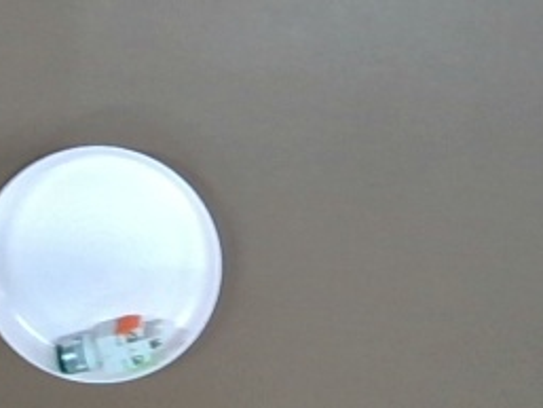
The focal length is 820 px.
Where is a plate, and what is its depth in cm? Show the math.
Position in the image: (98, 258)
Edge pixels: (99, 146), (99, 381)
Span in pixels = 381 - 146 = 235 px
Physical span ≈ 17.9 cm
Distance = focal length × physical span / span in pixels = 820 × 17.9 / 235 = 62.5 cm
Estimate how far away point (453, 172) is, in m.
0.629
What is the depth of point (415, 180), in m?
0.630
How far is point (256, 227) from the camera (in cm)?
63.5
